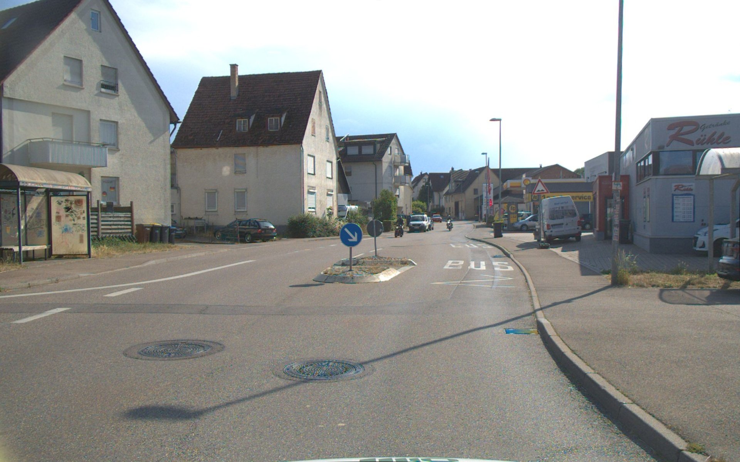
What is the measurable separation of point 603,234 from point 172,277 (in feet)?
75.9

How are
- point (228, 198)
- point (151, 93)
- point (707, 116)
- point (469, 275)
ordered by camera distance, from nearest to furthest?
point (469, 275) → point (707, 116) → point (151, 93) → point (228, 198)

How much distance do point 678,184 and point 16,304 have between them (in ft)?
68.8

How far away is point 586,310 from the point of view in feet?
34.4

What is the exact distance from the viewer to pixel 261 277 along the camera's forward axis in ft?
54.2

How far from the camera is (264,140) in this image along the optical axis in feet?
154

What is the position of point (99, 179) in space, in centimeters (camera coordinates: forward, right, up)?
(3072, -1364, 223)

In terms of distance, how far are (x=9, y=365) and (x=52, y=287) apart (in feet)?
26.4

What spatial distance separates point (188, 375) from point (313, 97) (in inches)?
1736

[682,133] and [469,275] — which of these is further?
[682,133]

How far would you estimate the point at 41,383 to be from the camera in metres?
6.02

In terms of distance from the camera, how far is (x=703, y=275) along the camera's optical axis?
50.0 feet

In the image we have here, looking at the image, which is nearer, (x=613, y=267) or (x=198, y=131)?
(x=613, y=267)

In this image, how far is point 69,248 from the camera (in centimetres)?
2063

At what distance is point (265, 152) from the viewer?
46.8 m

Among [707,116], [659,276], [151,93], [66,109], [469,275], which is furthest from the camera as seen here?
[151,93]

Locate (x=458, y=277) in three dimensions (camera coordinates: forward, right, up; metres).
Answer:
(17.11, 2.25, -1.30)

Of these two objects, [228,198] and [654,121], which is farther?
[228,198]

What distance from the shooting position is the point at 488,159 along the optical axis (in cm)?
7704

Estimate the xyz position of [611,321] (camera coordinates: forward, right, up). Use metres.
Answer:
(9.10, 3.44, -1.31)

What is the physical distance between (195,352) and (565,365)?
433 cm

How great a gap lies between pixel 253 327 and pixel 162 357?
214cm

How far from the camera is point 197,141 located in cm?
4797
